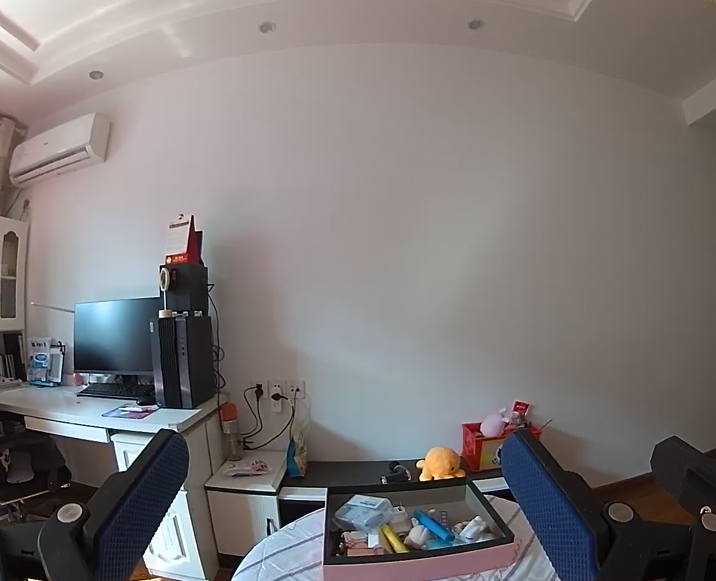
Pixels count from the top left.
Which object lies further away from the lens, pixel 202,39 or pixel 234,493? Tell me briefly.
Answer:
It would be pixel 202,39.
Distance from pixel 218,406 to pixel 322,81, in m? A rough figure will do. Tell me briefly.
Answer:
I'd say 1.7 metres.
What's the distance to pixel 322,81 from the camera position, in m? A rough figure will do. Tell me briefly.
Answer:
Close to 1.8 metres.
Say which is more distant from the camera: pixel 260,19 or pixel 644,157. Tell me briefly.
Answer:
Pixel 644,157 is deeper.
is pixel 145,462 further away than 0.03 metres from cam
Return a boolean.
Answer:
True
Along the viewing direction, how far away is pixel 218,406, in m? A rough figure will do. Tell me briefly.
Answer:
Around 1.5 metres.
